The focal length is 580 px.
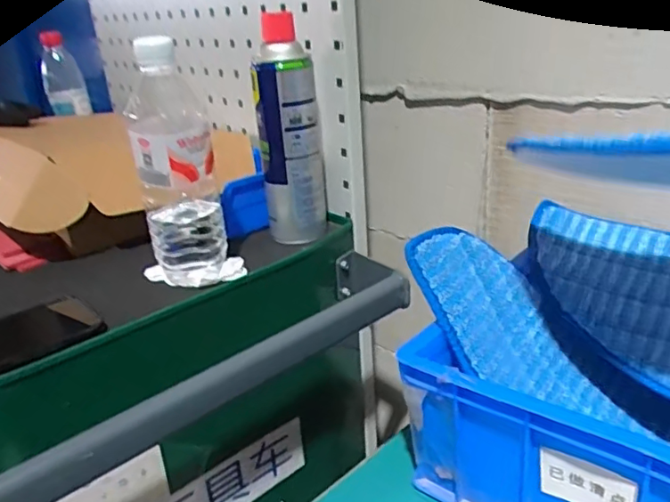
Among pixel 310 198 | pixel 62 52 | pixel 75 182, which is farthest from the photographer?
pixel 62 52

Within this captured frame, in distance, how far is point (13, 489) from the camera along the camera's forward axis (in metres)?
0.383

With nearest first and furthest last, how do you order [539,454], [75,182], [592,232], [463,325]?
1. [539,454]
2. [463,325]
3. [592,232]
4. [75,182]

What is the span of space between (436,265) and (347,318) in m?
0.154

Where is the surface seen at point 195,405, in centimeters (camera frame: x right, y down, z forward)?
(-11.4, 12.6, 47.2)

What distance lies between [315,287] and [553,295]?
0.259 meters

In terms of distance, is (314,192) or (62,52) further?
(62,52)

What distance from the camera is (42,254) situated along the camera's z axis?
0.665m

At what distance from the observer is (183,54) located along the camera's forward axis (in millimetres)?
817

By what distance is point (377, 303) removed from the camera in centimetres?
59.4

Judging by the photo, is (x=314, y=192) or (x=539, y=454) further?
(x=314, y=192)

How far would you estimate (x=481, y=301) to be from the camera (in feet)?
1.519

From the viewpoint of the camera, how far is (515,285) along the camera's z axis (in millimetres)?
498

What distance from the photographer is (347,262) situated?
2.182 feet

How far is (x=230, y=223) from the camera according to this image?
643mm

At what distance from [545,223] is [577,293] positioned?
0.080 metres

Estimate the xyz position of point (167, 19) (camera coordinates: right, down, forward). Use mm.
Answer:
(-242, -334, 834)

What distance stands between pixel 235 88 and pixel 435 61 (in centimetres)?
26.5

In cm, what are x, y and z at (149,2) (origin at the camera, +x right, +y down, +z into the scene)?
(-27.5, -36.8, 85.7)

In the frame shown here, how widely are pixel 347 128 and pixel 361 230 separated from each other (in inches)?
4.91

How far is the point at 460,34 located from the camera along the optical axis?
0.640 m

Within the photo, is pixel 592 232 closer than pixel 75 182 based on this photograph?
Yes

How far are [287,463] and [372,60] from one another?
1.615 feet
